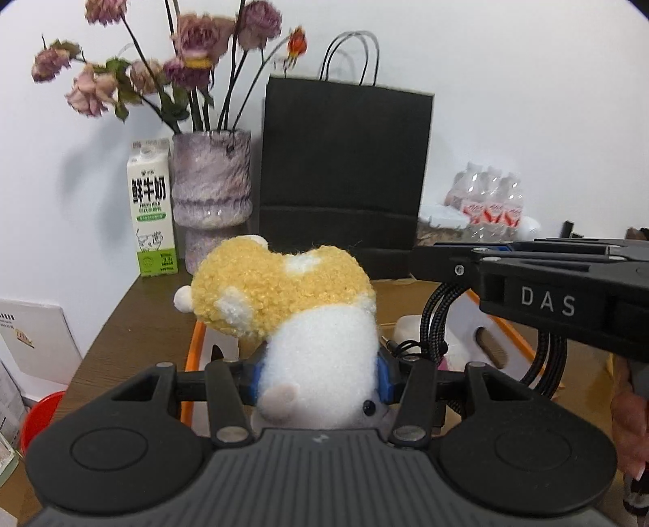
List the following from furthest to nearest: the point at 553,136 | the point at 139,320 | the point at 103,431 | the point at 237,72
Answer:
1. the point at 553,136
2. the point at 139,320
3. the point at 237,72
4. the point at 103,431

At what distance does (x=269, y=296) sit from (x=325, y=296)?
0.085 ft

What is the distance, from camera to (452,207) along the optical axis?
0.585 meters

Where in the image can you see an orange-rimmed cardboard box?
[192, 356]

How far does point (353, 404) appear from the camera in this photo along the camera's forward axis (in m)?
0.097

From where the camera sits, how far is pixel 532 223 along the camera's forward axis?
23.17 inches

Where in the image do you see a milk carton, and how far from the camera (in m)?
(152,210), 0.441 m

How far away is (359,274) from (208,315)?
81mm

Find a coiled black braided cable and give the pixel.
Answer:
[434,320]

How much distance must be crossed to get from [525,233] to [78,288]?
1105mm

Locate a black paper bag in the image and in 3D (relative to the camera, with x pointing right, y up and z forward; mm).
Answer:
(345,174), at (35, 149, 447)

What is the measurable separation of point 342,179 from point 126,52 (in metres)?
0.508

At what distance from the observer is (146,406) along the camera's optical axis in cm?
6.3

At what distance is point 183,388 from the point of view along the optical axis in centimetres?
8.9

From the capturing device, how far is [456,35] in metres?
0.434

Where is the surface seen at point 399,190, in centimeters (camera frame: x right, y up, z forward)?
(12.4, 12.9, 46.1)

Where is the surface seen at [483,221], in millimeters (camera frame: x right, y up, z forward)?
(339, 106, 566)

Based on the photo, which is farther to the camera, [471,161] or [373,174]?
[471,161]

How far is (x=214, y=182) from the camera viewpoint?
411mm

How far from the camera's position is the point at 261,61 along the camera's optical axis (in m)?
0.436

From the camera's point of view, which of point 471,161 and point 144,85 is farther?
point 471,161
